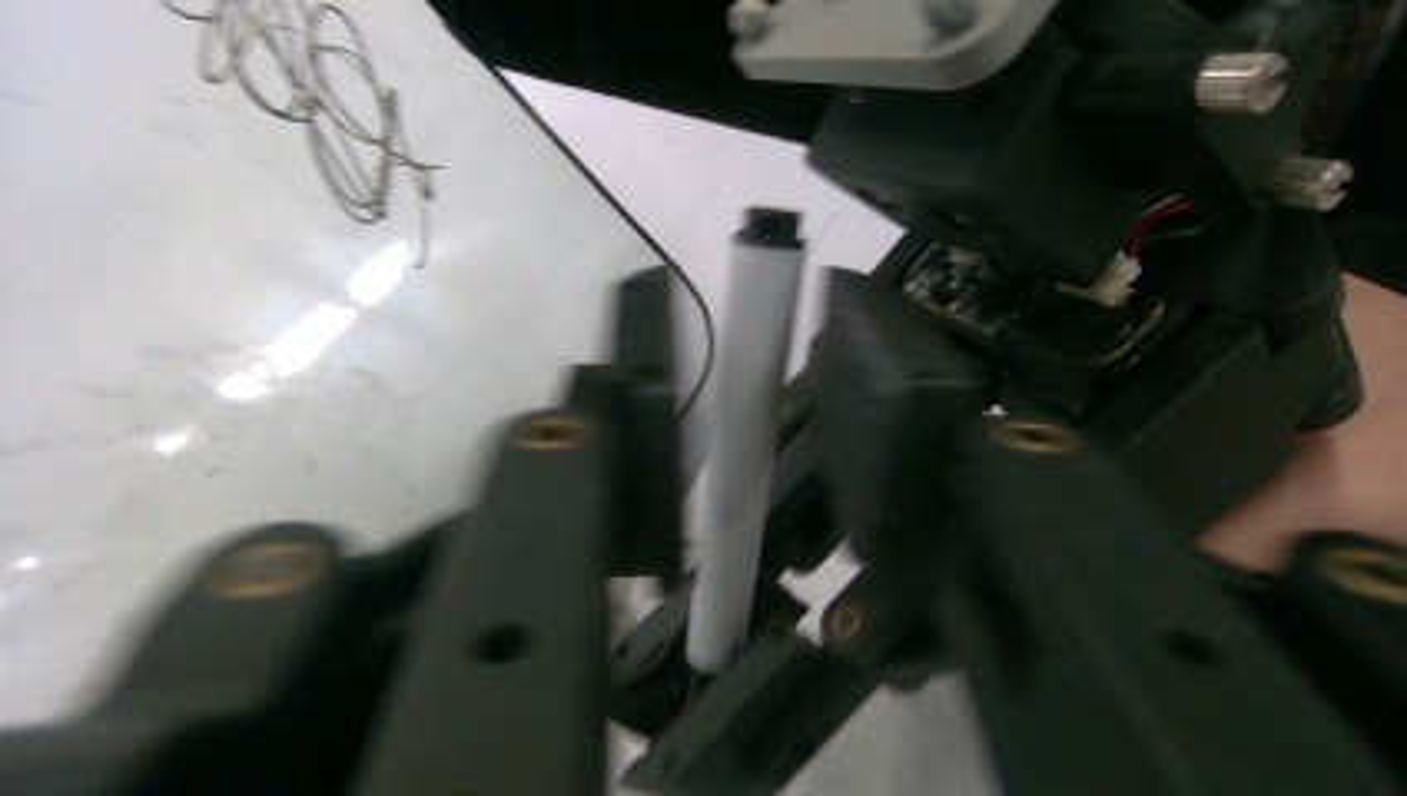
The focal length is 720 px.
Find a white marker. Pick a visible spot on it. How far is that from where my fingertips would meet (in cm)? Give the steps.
Where the fingertips would meet: pixel (735, 367), depth ≈ 10.8 cm
White marker: pixel (741, 412), depth ≈ 11.0 cm
Forward = object depth − fingertip depth = 11.0 − 10.8 = 0.2 cm
Right of the fingertips ≈ 0.1 cm
Down from the fingertips ≈ 0.7 cm
Straight-line distance = √(forward² + right² + down²) = √(0.2² + 0.1² + 0.7²) = 0.7 cm
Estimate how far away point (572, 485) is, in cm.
7.5
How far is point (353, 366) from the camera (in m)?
0.192
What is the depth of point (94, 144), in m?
0.171
